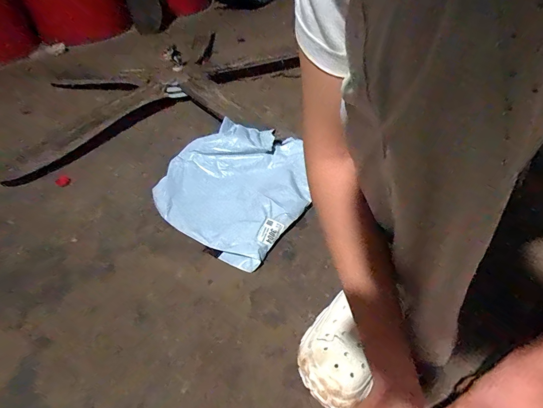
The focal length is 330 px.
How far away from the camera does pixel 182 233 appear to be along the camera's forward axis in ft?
2.36

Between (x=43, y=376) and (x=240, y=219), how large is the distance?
0.43 metres

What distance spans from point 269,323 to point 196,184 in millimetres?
385

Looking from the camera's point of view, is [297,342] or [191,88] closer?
[297,342]

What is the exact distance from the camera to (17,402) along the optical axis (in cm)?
49.1

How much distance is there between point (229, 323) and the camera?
56.9cm

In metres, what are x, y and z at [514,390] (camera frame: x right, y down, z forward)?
(0.238, 0.182, 0.320)

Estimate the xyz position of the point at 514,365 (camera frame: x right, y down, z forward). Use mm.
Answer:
(243, 162, 328)

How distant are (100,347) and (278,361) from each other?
12.00 inches

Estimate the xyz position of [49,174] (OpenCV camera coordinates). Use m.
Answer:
(-0.609, -0.081, 0.898)

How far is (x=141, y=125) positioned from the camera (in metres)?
1.10

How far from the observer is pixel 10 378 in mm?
519

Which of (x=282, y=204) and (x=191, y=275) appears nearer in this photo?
(x=191, y=275)

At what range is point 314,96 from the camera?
0.32 m

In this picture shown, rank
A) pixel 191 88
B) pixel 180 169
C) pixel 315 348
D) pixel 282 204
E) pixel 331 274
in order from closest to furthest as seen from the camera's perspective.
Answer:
pixel 315 348, pixel 331 274, pixel 282 204, pixel 180 169, pixel 191 88

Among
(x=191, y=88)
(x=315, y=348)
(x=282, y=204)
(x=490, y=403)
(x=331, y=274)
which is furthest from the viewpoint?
(x=191, y=88)

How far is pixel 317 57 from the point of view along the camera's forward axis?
0.28 metres

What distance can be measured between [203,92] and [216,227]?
720mm

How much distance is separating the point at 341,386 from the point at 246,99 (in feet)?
3.81

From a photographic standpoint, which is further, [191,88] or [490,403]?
[191,88]

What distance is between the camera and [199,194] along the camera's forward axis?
30.49 inches

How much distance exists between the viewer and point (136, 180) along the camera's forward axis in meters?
0.91

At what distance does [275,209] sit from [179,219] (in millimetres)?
221
